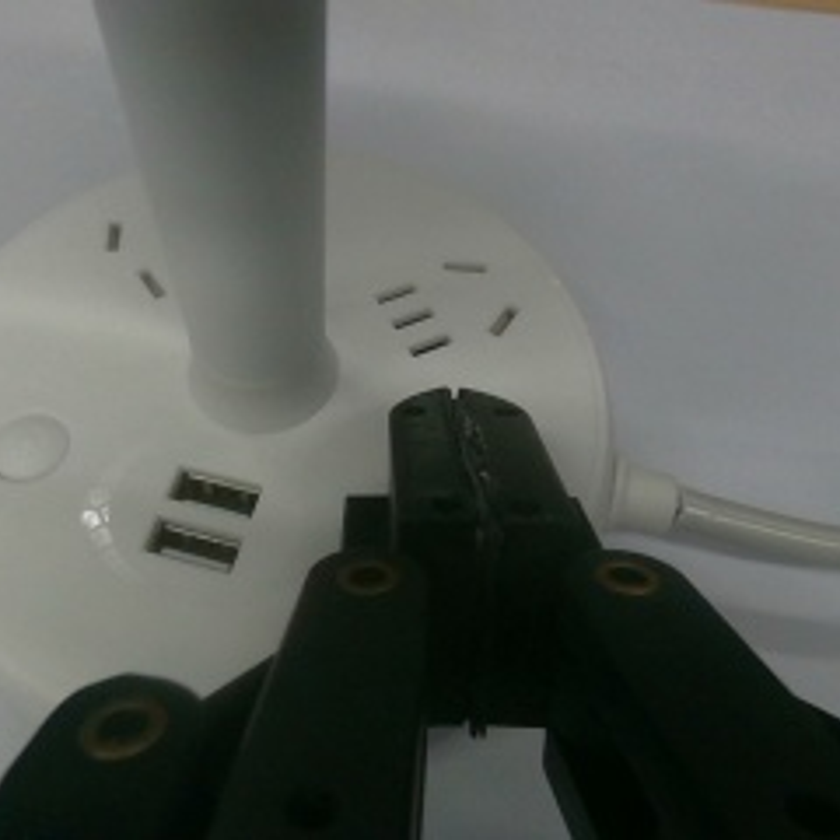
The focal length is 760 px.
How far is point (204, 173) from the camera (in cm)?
8.4
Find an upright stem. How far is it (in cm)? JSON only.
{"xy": [232, 194], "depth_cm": 8.6}
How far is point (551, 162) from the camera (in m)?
0.203
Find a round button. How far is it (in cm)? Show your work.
Pixel: (26, 442)
Edges: (0, 476), (54, 421)
Size in pixels = sqrt((54 - 0)^2 + (476 - 421)^2) = 77 px
Real size ≈ 1.1 cm
Distance from the camera = focal length * real size / size in pixels = 760 * 1.1 / 77 = 10.9 cm
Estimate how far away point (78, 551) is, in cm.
11.1
